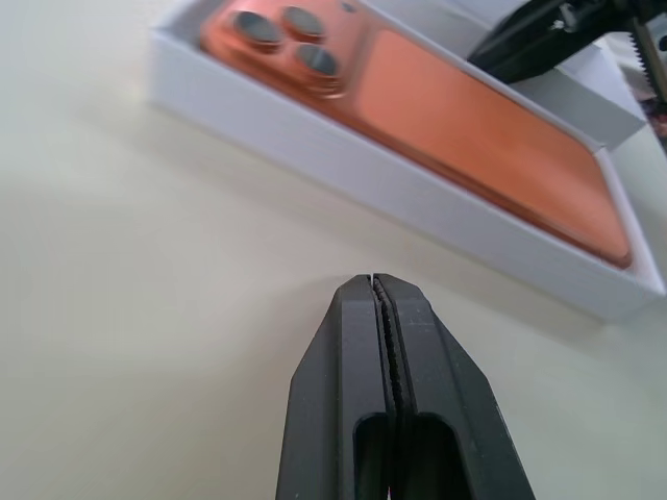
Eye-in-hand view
Input: Estimate the camera's range to the box wall near x=365, y=168.
[1] 54.2 cm
[2] 24.7 cm
[3] 11.3 cm
[4] 5.2 cm
Output: 3
Input: Estimate the camera's range to point x=173, y=106.
[1] 19.8 cm
[2] 63.2 cm
[3] 35.3 cm
[4] 11.1 cm
Output: 4
Input: Estimate the camera's range to point x=330, y=265.
[1] 10.7 cm
[2] 26.1 cm
[3] 16.7 cm
Output: 1
Input: Estimate the camera's range to point x=229, y=211.
[1] 19.3 cm
[2] 5.5 cm
[3] 2.9 cm
[4] 10.3 cm
Output: 4
Input: Estimate the camera's range to point x=268, y=115.
[1] 10.6 cm
[2] 5.5 cm
Output: 1
